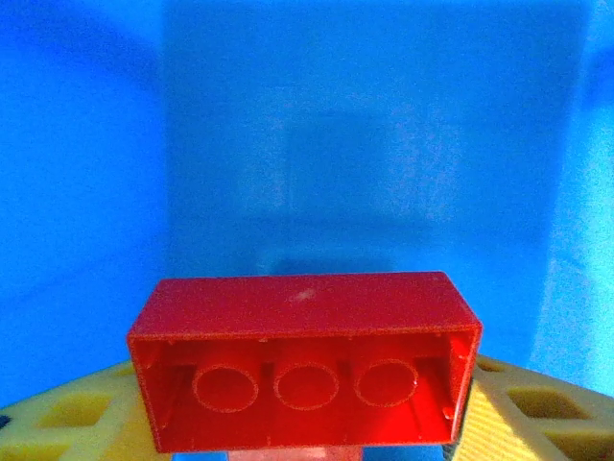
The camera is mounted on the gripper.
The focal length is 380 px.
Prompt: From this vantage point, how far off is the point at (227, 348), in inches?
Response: 2.8 inches

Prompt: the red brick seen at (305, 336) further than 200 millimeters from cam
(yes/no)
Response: no

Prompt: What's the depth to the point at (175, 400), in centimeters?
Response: 7.8 centimeters

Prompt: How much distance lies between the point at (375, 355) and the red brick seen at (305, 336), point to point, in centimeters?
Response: 1.4 centimeters

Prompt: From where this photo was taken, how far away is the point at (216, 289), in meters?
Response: 0.080 meters

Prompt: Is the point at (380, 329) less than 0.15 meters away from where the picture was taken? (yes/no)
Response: yes

